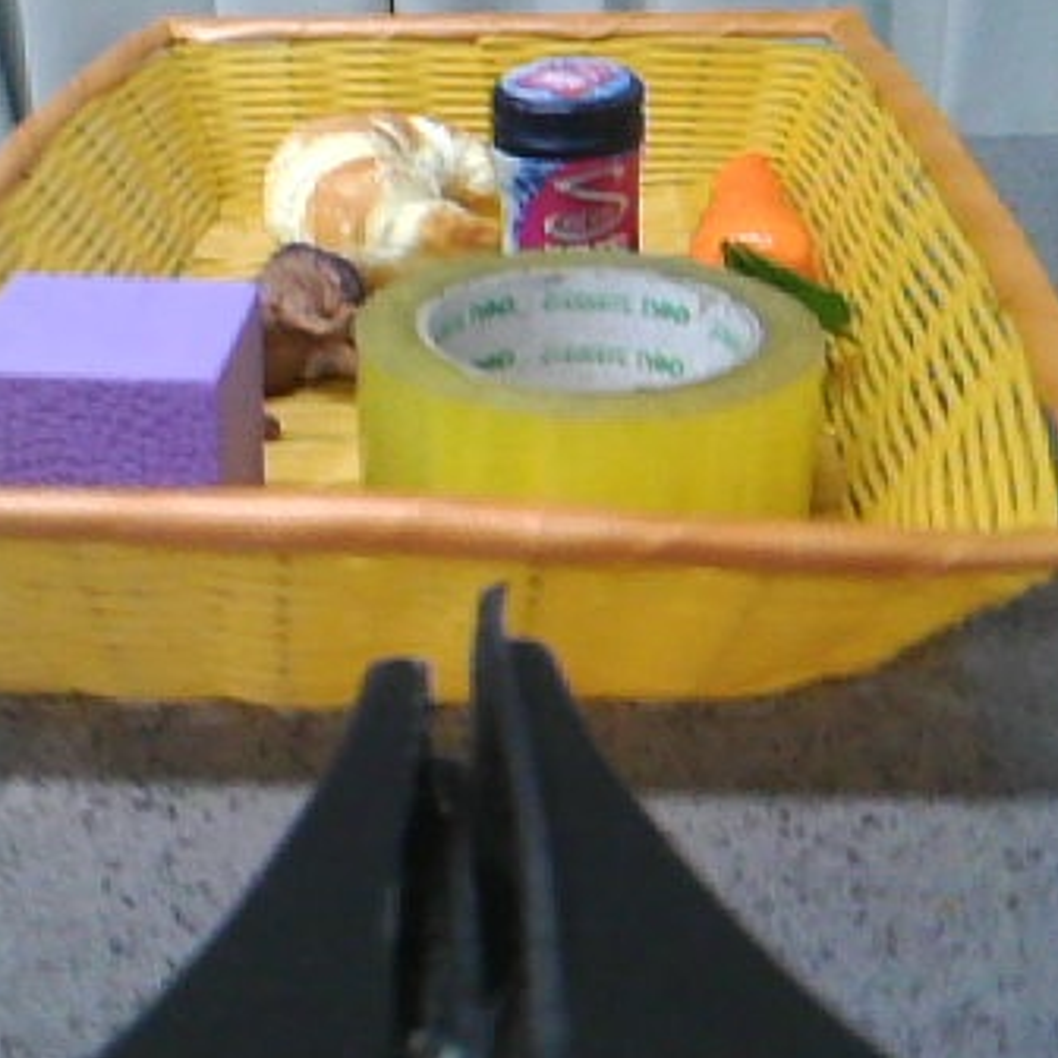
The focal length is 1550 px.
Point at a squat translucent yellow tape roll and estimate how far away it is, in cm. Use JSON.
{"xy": [558, 335], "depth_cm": 41.0}
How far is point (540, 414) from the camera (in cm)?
32.2
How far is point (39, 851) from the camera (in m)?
0.287
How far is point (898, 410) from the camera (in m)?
0.379
